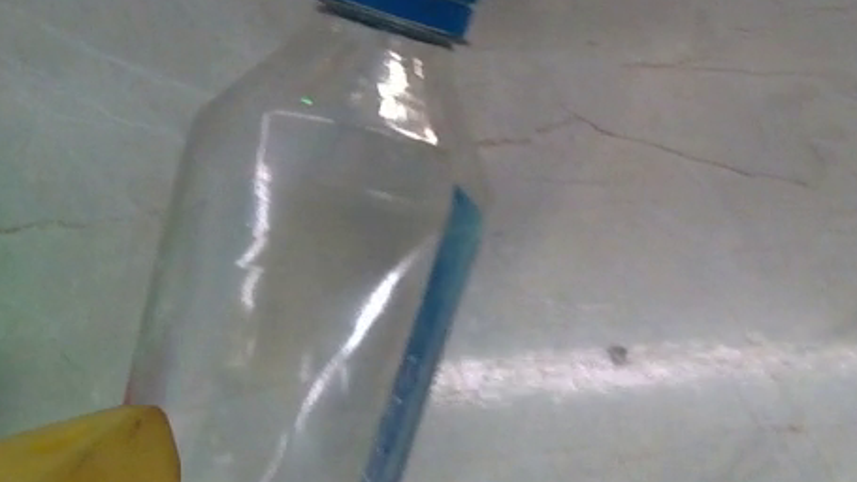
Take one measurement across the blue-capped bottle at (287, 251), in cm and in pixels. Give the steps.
Actual size ~ 6.9 cm
Edge pixels: (167, 218), (457, 300)
Size in pixels = sqrt((457 - 167)**2 + (300 - 218)**2) = 301 px
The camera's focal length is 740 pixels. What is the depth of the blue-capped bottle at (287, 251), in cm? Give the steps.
Distance from the camera = focal length * actual size / size in pixels = 740 * 6.9 / 301 = 17.0 cm
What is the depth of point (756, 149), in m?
0.177
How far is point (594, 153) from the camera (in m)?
0.174
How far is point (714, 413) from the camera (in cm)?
19.1
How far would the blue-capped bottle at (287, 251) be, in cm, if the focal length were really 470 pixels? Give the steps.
Distance from the camera = focal length * actual size / size in pixels = 470 * 6.9 / 301 = 10.8 cm
